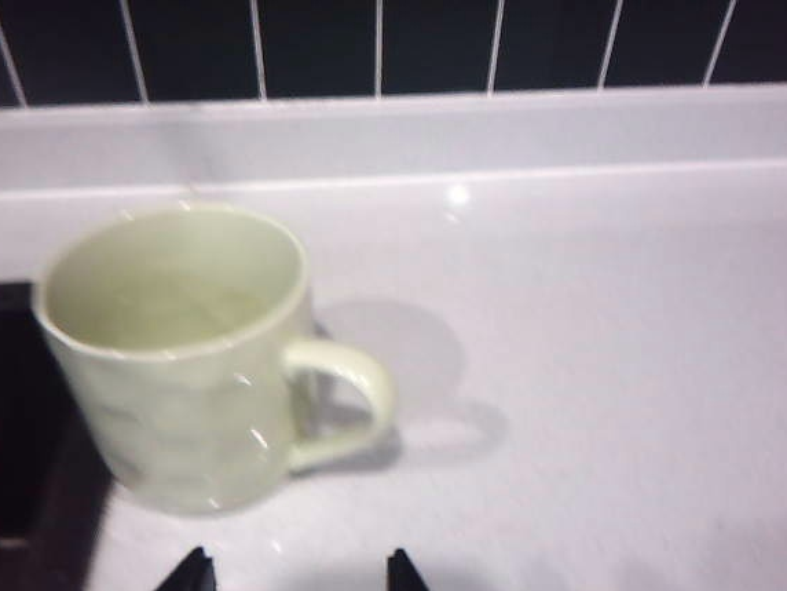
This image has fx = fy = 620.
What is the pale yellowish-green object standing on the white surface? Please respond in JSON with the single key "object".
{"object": "mug"}
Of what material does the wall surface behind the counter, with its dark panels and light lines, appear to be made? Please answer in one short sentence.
The wall surface appears to be made of dark tiles with light grout.
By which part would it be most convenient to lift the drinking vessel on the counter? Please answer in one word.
Handle
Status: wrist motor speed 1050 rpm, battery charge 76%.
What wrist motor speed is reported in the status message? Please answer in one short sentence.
The reported wrist motor speed is 1050 rpm.
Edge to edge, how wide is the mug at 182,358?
Roughly 8.3 cm.
